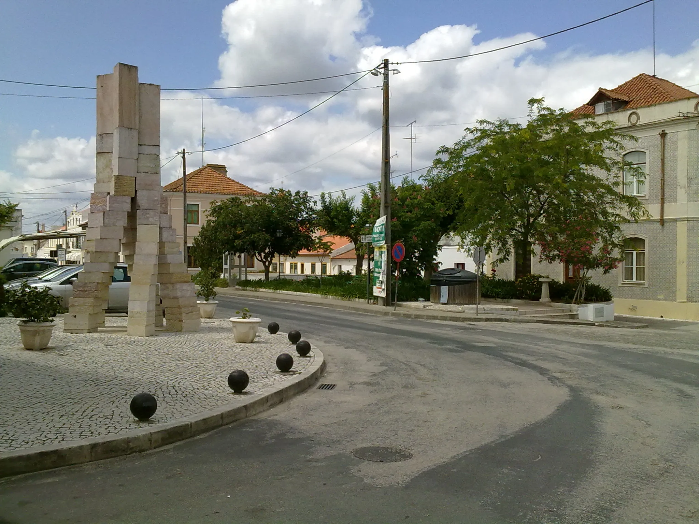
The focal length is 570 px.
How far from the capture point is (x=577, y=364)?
1116cm

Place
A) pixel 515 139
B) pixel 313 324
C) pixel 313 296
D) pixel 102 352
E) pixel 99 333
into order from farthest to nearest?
pixel 313 296 > pixel 515 139 > pixel 313 324 > pixel 99 333 > pixel 102 352

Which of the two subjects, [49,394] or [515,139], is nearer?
[49,394]

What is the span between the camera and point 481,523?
3896 mm

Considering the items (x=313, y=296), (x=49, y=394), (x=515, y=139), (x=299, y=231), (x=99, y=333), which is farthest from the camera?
(x=299, y=231)

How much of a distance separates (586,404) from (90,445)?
6168mm

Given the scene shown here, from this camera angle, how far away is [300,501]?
4262 millimetres

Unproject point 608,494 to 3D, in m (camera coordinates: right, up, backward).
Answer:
(2.04, -1.83, -4.47)

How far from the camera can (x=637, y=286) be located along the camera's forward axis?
85.1 feet

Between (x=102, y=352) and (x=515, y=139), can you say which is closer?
(x=102, y=352)

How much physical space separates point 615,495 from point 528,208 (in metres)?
21.3

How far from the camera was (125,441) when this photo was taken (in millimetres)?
5488

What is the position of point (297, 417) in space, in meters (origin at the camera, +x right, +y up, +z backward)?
(-0.65, -1.93, -7.06)

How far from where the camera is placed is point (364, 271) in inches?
1764

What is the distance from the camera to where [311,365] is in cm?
1011

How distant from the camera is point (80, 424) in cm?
592

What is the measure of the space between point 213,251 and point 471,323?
24.6 meters

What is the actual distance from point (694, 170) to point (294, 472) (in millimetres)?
25151

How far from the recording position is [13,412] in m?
6.33

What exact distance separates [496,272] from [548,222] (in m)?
9.72

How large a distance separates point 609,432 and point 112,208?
35.7ft

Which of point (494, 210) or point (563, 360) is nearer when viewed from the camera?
point (563, 360)

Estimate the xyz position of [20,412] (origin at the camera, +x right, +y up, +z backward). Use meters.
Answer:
(-3.68, -1.68, -6.37)
